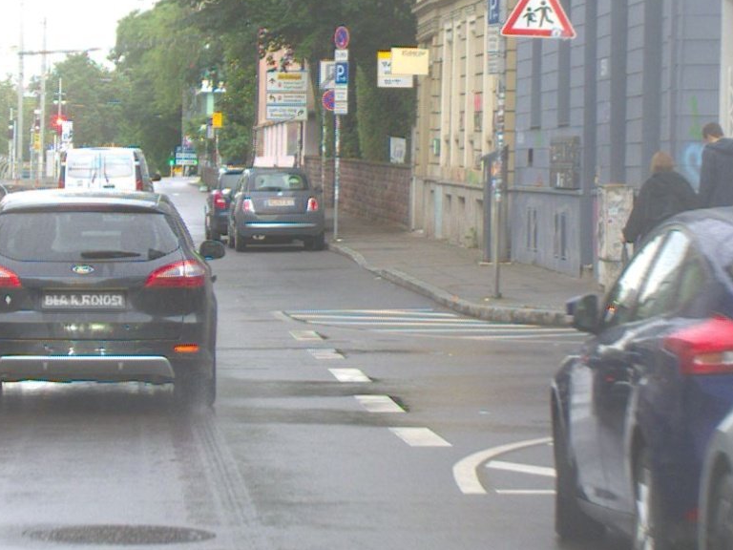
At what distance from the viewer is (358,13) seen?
67393mm

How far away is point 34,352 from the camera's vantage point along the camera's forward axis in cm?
2097

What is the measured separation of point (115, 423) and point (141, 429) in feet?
0.96

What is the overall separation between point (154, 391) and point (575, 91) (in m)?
24.0

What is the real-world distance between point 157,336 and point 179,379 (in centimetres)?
31

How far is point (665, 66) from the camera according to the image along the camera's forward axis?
37565 millimetres

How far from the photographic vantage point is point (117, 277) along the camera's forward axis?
69.1 ft

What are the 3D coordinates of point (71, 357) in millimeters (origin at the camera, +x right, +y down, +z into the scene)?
(-1896, 530, 20928)

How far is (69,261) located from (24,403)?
214 centimetres

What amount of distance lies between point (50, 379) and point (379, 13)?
46149mm

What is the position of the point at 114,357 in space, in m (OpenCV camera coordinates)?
(-1.62, 0.53, 20.98)

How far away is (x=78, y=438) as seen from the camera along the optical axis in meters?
20.9

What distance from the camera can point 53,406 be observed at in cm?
2103

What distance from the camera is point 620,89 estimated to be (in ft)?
137

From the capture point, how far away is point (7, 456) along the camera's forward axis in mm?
21116

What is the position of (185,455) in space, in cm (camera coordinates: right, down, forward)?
(-102, 101, 1842)

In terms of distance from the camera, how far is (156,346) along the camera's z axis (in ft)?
69.1
